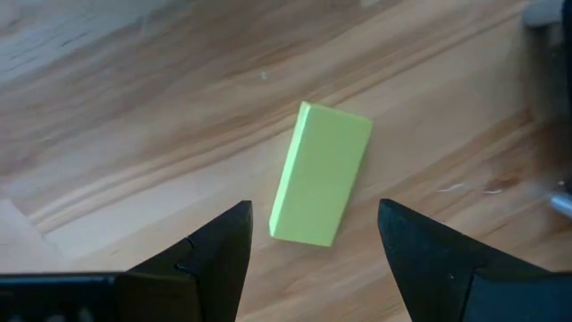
Where along the depth axis is the spot at (494, 97), counting from the camera? about 14.3 cm
Where along the depth axis is the spot at (138, 239), counting from the camera? about 13.9 cm
Where along the depth axis is the yellow-green bar at pixel (321, 173), counting from the camera? about 13.5 cm
Where along the depth axis is the spot at (510, 208), counting from the camera? about 16.5 cm
Where along the depth axis is the spot at (256, 293), counting from the camera? about 15.8 cm
Where along the depth axis is the spot at (426, 205), counting from the camera? about 15.6 cm
Along the viewing direction, how far away is the spot at (328, 45)? about 12.5 cm
